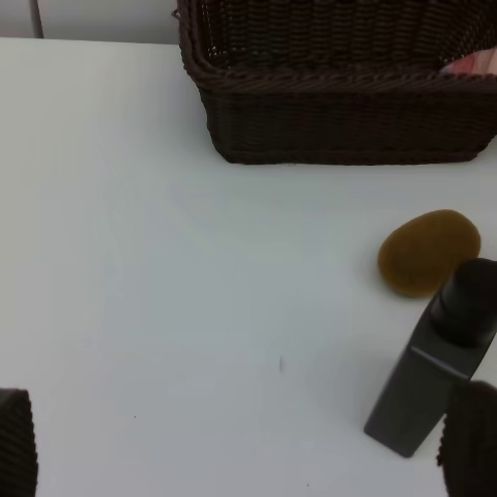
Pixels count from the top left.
The remaining forward travel before the fingers are even with the kiwi @ (428, 252) is 340 mm.
Relative to the jaws, the side-to-side position of the kiwi @ (428, 252) is 157 mm to the right.
